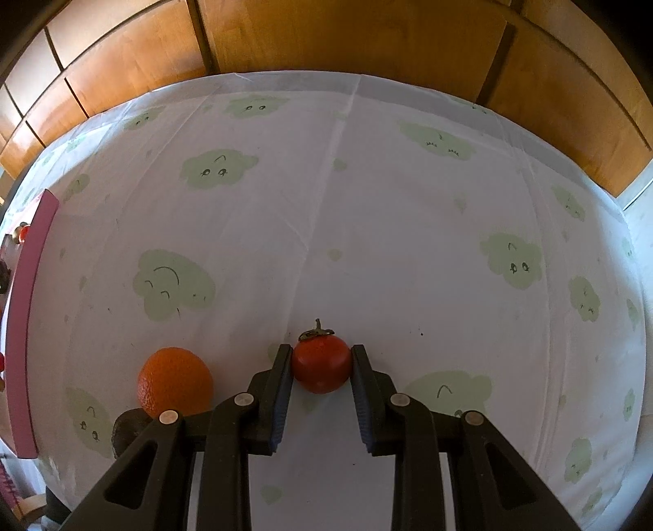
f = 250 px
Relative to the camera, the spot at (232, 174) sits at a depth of 167mm.
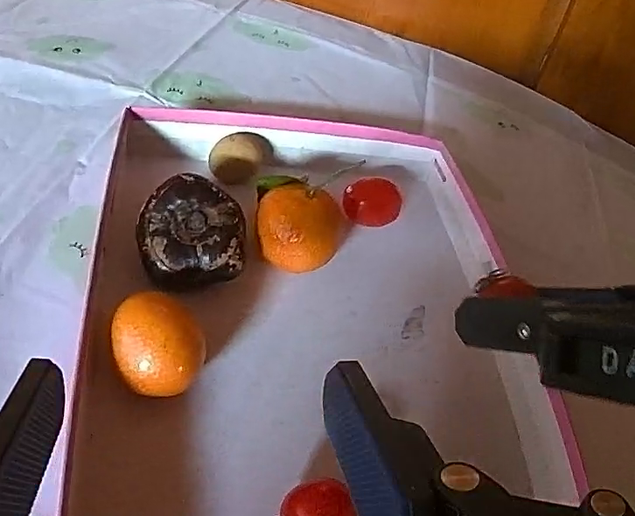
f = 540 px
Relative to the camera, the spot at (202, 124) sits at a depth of 283mm.
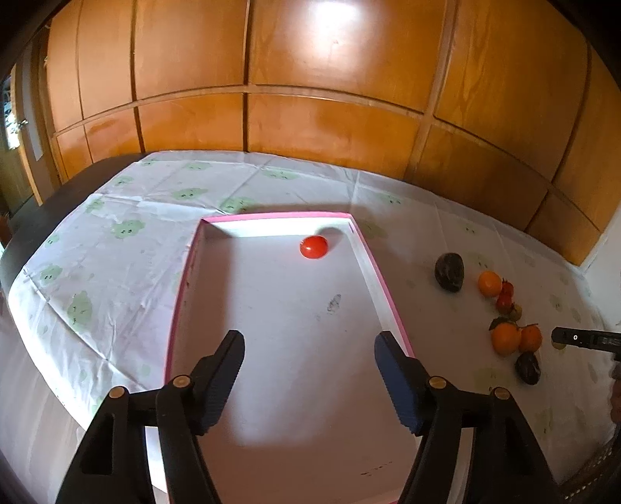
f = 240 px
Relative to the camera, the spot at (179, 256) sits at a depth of 263mm.
